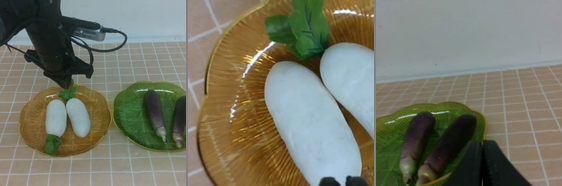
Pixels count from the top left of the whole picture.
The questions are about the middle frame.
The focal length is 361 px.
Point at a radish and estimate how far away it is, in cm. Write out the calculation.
Pixel: (312, 117)
Endpoints: (284, 141), (340, 111)
Size in the image = √((340 − 284)² + (141 − 111)²) = 64 px
True size ≈ 5.1 cm
Distance = focal length × true size ÷ size in the image = 361 × 5.1 ÷ 64 = 28.8 cm
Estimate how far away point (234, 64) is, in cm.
30.6
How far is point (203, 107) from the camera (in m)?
0.30
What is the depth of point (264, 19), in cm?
29.0
